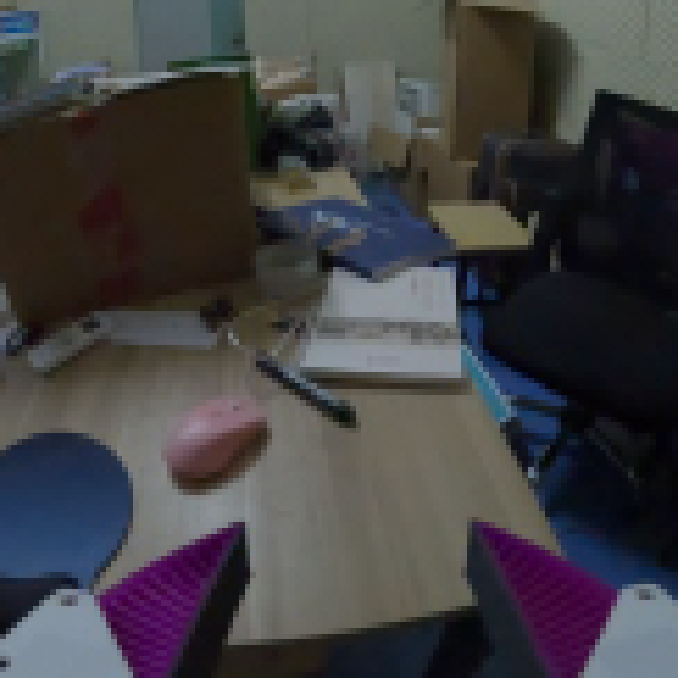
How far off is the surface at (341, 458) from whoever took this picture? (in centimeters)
44.3 centimeters
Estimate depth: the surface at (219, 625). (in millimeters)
116 millimeters
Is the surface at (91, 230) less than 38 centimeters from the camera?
no
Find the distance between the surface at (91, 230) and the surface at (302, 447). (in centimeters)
44.2 centimeters
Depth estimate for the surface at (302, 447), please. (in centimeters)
45.6 centimeters
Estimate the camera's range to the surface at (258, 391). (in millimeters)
526 millimeters
